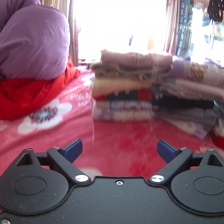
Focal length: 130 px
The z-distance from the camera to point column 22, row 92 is 16.7 inches.
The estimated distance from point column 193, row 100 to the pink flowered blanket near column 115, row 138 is 11.0 inches.
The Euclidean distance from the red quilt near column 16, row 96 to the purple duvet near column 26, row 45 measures 8.0 inches.
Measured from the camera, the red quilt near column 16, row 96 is 16.0 inches away.
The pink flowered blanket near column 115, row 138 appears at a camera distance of 14.6 inches.
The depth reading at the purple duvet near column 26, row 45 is 13.3 inches.
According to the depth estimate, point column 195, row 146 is 13.6 inches from the camera.
